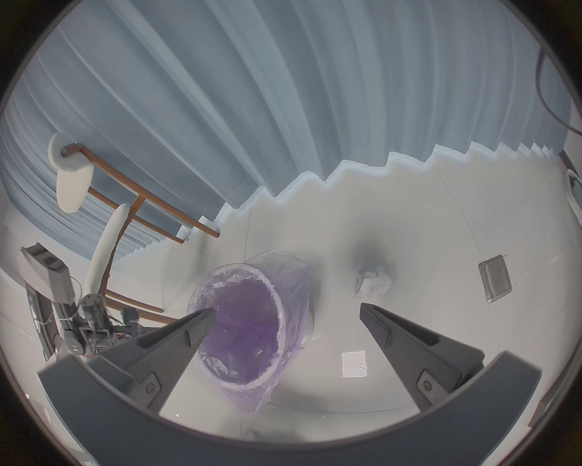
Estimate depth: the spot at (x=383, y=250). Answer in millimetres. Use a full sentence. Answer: The spot at (x=383, y=250) lies at roughly 408 millimetres from the camera.
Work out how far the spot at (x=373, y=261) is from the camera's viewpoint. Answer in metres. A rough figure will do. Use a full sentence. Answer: Along the camera's viewing axis, the spot at (x=373, y=261) is 0.41 metres out.
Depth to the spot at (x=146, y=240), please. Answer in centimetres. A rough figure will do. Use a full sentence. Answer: The spot at (x=146, y=240) is at a depth of 98 centimetres.
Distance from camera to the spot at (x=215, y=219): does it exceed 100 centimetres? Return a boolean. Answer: False
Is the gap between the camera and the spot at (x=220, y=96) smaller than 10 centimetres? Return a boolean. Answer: False
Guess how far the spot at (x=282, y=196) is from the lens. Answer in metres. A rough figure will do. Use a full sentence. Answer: Looking through the camera, the spot at (x=282, y=196) is about 0.65 metres away.
